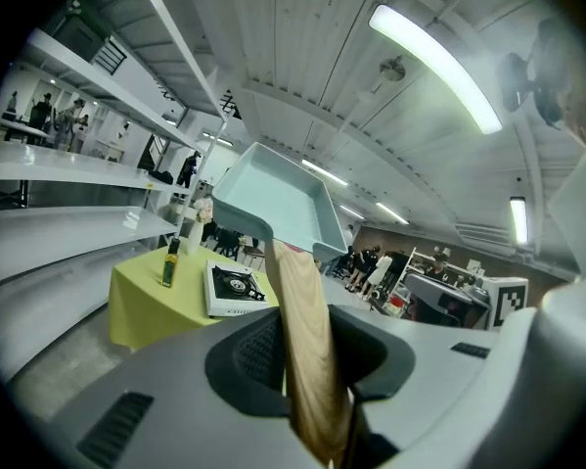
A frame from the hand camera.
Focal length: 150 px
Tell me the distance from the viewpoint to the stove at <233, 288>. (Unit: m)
Roughly 0.579 m from the viewpoint.
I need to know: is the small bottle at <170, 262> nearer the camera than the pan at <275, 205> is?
no
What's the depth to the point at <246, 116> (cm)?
Roughly 244.3 cm.
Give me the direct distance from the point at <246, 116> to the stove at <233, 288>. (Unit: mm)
The distance is about 3272 mm.
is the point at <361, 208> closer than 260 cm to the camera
no
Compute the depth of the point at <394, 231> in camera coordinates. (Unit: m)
4.653 m from the camera.
